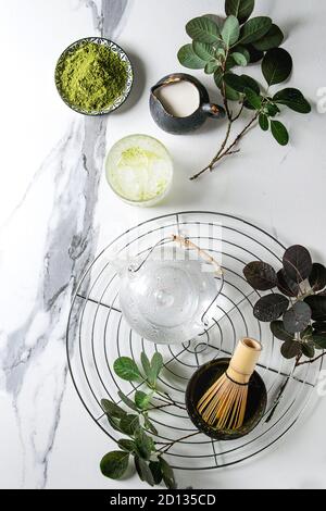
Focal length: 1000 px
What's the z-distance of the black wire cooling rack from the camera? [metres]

1.29 m

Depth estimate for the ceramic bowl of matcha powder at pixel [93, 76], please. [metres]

1.27 m

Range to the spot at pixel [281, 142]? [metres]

1.25 m

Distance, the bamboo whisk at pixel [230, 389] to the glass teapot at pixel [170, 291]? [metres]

0.14 m

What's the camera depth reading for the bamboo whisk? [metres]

1.18 m

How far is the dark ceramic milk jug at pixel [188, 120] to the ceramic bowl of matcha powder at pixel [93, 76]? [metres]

0.13 m

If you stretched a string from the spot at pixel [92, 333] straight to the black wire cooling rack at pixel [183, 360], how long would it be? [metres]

0.12 m

